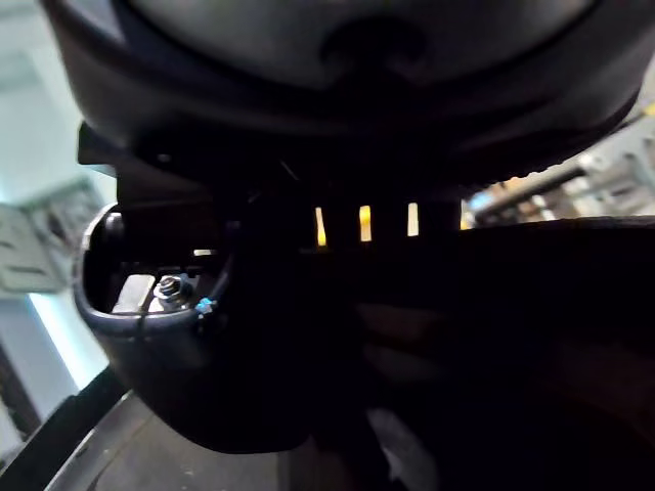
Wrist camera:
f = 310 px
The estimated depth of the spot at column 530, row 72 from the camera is 1.9 inches.
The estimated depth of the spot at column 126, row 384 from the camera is 2.4 inches.
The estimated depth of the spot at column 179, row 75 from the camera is 1.8 inches.
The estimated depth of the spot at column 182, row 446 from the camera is 6.3 inches.
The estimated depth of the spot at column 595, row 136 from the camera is 2.6 inches.
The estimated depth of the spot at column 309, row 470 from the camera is 3.5 inches.
